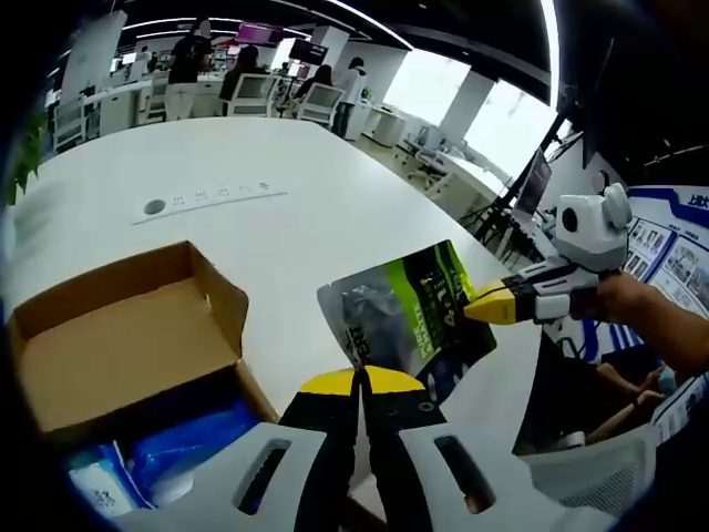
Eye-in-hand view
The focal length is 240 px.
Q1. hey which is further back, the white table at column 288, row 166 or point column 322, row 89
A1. point column 322, row 89

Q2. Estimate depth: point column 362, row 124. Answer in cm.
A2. 365.2 centimeters

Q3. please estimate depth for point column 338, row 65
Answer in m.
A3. 4.208 meters

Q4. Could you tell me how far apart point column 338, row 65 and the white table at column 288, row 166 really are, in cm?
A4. 596.6 centimeters

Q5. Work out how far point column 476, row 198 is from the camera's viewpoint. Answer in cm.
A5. 230.4 centimeters

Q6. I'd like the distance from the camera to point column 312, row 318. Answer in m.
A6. 0.253 meters

